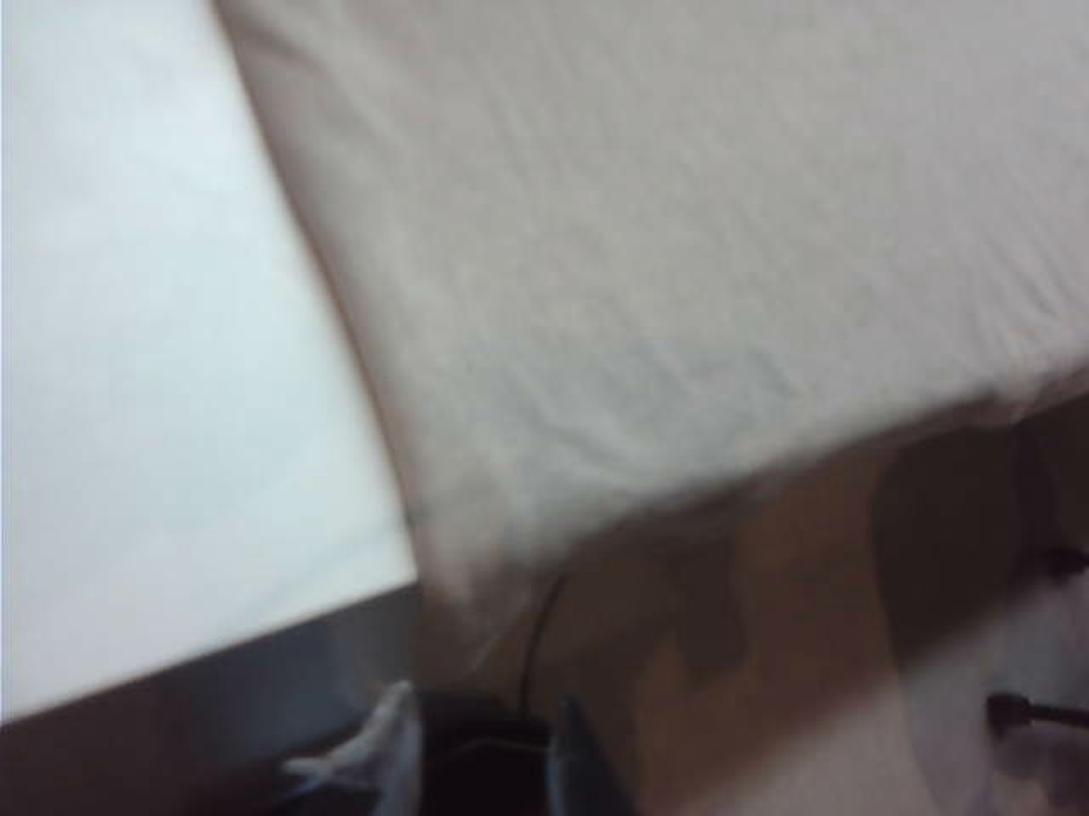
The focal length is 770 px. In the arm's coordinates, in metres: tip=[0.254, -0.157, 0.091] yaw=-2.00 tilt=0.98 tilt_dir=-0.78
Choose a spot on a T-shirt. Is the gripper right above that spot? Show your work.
T-shirt: at (681, 255)
Where the gripper would land: (354, 719)
Offset right in the image ≈ 0.078 m
Offset up in the image ≈ 0.126 m
Image right, in the arm's axes = (cos(yaw), sin(yaw)) = (cos(-2.00), sin(-2.00)) = (-0.416, -0.909)
Image up, in the arm's axes = (-sin(yaw), cos(yaw)) = (0.909, -0.416)
Move = offset right · image right + offset up · image up = 0.078 · (-0.416, -0.909) + 0.126 · (0.909, -0.416) = (0.082, -0.123) m
Target = tip + move = (0.254, -0.157) + (0.082, -0.123) = (0.336, -0.280) m
Length of the move = √(0.082² + (-0.123)²) = 0.148 m
Lined up (within 0.02 m)? 0.148 ≥ 0.02, so no
